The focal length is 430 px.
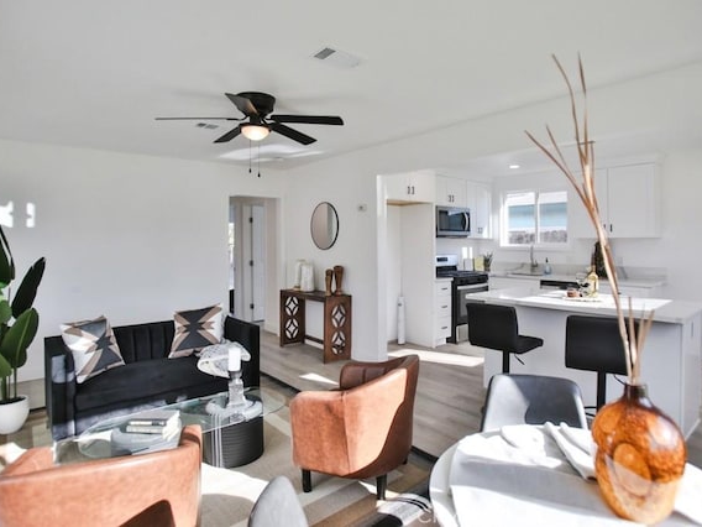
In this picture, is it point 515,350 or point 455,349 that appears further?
point 455,349

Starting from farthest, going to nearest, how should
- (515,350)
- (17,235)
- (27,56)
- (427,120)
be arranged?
(17,235)
(427,120)
(515,350)
(27,56)

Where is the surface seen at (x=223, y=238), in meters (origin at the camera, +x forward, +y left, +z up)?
(5.79, 1.71, 0.34)

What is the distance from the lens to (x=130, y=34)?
7.33 feet

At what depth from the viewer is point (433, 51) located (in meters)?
2.44

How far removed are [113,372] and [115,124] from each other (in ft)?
7.15

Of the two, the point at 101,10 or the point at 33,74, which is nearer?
the point at 101,10

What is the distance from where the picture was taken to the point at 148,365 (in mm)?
3489

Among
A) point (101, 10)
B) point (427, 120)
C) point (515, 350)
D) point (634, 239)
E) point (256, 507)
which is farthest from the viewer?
point (634, 239)

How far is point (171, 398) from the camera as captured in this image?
348 centimetres

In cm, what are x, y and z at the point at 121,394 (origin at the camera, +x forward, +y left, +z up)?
(325, 171, -98)

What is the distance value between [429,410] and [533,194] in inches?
166

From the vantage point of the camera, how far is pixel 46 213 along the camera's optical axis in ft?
15.2

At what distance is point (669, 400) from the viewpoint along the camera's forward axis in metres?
2.90

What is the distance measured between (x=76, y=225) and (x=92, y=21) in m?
3.30

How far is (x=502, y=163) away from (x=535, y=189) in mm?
1061

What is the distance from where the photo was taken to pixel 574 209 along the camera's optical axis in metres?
5.86

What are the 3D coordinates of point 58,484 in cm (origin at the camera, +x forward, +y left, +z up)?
(134, 90, -68)

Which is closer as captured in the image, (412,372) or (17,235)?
(412,372)

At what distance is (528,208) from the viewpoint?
21.5 feet

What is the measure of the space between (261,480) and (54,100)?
3108 mm

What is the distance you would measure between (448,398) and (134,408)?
257cm

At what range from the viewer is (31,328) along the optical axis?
338 centimetres
